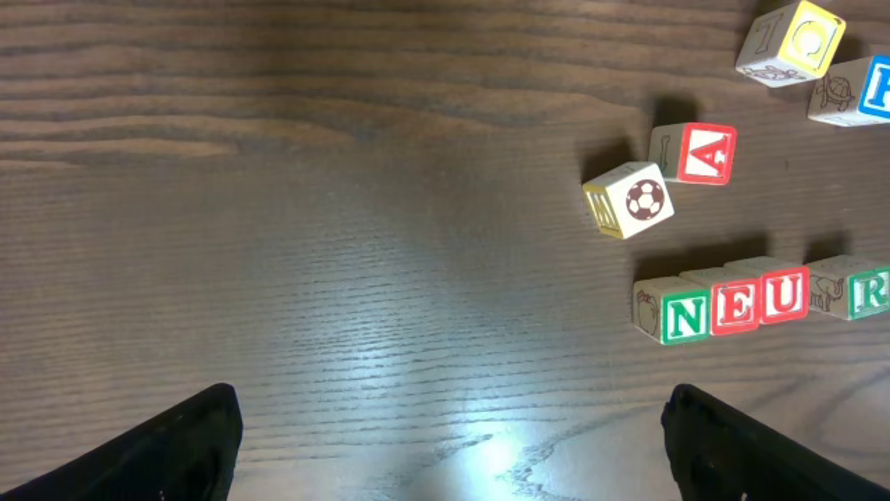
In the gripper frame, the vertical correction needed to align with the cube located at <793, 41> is 7 cm up.
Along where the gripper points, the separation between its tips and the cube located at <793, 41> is 18 cm.
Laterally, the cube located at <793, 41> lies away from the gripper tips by 18 cm to the right.
